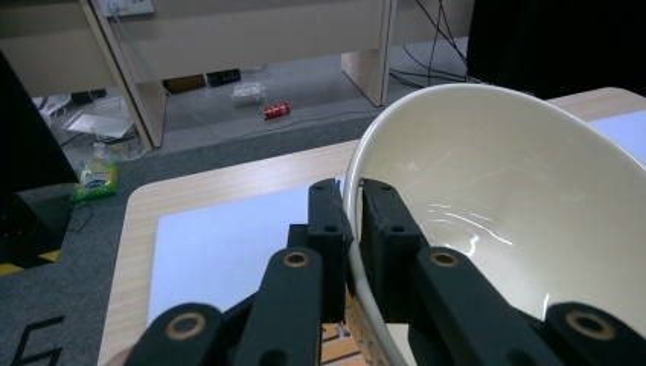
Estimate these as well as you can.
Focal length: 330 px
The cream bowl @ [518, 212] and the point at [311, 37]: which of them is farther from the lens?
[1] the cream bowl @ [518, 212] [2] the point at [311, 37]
[2]
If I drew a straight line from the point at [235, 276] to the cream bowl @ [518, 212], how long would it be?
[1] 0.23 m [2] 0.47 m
[1]
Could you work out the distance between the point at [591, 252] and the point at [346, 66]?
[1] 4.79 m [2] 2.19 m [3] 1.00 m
[2]
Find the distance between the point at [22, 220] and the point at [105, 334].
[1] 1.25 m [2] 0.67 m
[1]
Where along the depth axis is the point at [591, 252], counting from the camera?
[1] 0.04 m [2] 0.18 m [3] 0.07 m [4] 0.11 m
[4]
